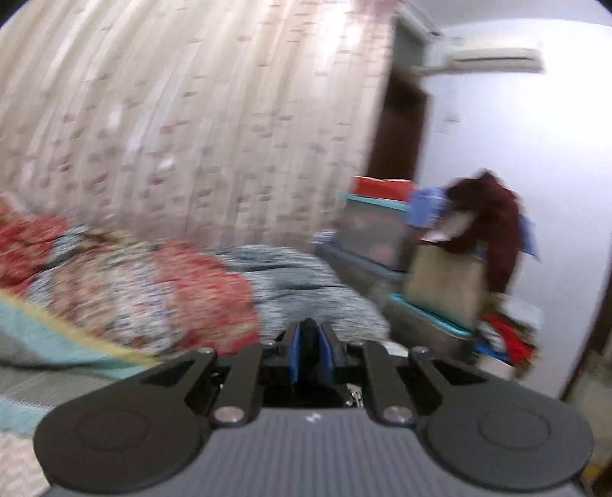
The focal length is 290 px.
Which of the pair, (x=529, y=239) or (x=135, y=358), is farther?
(x=529, y=239)

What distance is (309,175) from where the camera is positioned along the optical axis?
1.473 metres

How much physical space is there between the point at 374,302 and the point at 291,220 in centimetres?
61.2

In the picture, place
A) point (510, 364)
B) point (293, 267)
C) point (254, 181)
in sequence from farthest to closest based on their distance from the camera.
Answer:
point (254, 181)
point (293, 267)
point (510, 364)

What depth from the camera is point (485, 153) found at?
1.813 meters

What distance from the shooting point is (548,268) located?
1.365m

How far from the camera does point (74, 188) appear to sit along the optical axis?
873mm

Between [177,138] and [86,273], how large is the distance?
28.96 inches

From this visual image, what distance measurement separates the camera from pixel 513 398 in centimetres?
5.4

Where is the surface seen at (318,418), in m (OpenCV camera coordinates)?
(0.001, 0.036, 0.058)

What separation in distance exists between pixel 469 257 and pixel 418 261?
0.778 feet

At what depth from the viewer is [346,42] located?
1344 mm

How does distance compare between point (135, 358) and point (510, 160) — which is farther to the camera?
point (510, 160)

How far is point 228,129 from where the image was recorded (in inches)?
46.82

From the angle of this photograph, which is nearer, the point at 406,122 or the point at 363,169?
the point at 363,169

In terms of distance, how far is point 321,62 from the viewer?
51.35 inches

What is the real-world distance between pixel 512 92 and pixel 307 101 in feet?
5.688

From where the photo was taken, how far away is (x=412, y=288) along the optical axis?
1.121m

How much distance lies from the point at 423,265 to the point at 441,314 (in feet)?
0.699

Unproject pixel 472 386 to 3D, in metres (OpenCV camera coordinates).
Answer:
(0.043, 0.034, 0.063)

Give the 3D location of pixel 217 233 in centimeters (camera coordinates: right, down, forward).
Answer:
(-47.4, -14.4, 134.5)

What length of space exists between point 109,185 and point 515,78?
9.367 ft

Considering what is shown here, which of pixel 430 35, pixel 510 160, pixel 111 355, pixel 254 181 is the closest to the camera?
pixel 111 355
